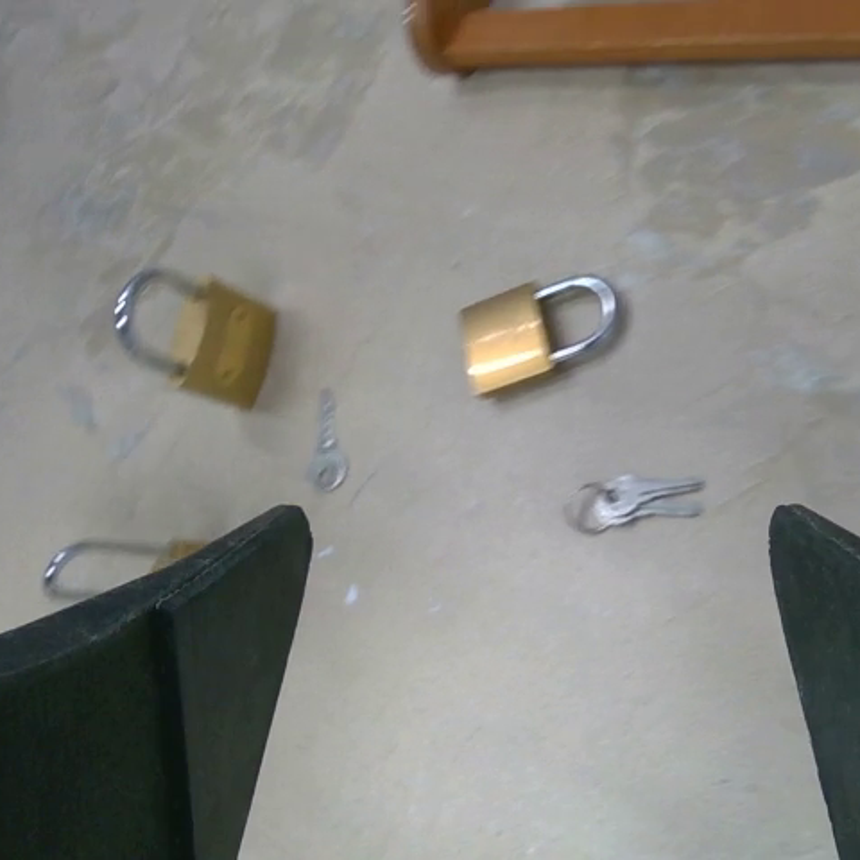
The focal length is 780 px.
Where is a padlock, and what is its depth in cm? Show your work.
Position in the image: (507, 350)
Edges: (467, 354), (614, 299)
Span in the image = sqrt((614 - 467)^2 + (354 - 299)^2) = 157 px
Actual span: about 5.8 cm
Depth = focal length * actual span / span in the image = 780 * 5.8 / 157 = 28.8 cm
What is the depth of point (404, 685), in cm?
28.7
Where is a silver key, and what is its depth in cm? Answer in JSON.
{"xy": [328, 464], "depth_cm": 32.1}
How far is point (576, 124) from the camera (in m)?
0.310
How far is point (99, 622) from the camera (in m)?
0.089
